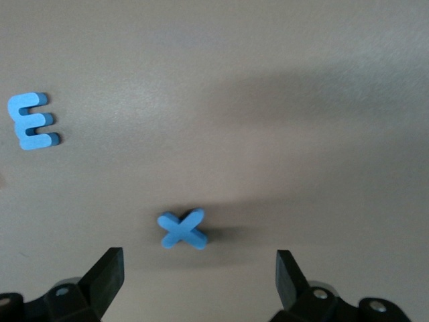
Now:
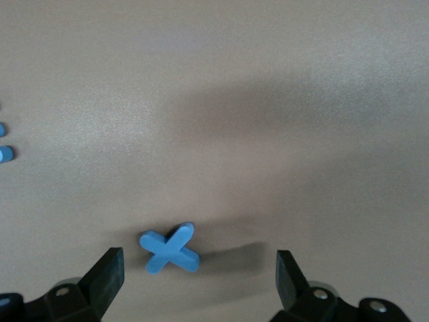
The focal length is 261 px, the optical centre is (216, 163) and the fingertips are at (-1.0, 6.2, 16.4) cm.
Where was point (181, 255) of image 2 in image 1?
[191, 235]
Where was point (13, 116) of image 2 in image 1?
[61, 108]
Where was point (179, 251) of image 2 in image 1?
[190, 231]
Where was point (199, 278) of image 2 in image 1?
[206, 253]
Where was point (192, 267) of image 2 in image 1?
[200, 245]
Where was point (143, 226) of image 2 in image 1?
[161, 208]
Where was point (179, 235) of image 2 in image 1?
[191, 218]
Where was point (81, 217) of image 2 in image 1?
[111, 196]
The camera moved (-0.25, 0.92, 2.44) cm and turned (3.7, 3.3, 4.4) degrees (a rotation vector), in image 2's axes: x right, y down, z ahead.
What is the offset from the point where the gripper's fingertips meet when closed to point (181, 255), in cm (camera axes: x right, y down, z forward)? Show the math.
Match in image 1: (191, 235)
Lens distortion: small
Without the rotation = (191, 235) rotated by (-3.7, -3.3, -4.4) degrees = (181, 256)
Parallax in y = 256 − 255 = 1 px, too small to triangulate
Estimated depth ≈ 15.4 cm
Right of the camera = (x − centre x) × depth ÷ focal length = (181 − 216) × 15.4 ÷ 261 = -2.1 cm
Down from the camera = (y − centre y) × depth ÷ focal length = (255 − 163) × 15.4 ÷ 261 = 5.4 cm
Offset = (right, down, depth) − fingertips = (-2.1, 5.4, 15.4) − (-1.0, 6.2, 16.4) = (-1.1, -0.8, -1.0) cm
If I closed now, would that point be between the fingertips? yes
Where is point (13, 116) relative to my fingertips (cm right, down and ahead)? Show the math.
Match in image 1: (61, 108)
Lens distortion: small
Without the rotation = (61, 108) rotated by (-3.7, -3.3, -4.4) degrees = (38, 137)
Parallax in x = 38 − 13 = 25 px
Pixels from centre = 38 − 216 = -178 px
Depth = (focal length × move right − pixels from centre × move ahead) ÷ parallax = (261 × (-0.25) − (-178) × 2.44) ÷ 25 = (-65.25 − (-434.32)) ÷ 25 = 369.07 ÷ 25 = 14.8 cm
Right of the camera ≈ -11.7 cm
Down from the camera ≈ -2.7 cm
Offset = (right, down, depth) − fingertips = (-11.7, -2.7, 14.8) − (-1.0, 6.2, 16.4) = (-10.7, -8.9, -1.6) cm
If I closed now, would that point be between the fingertips? no
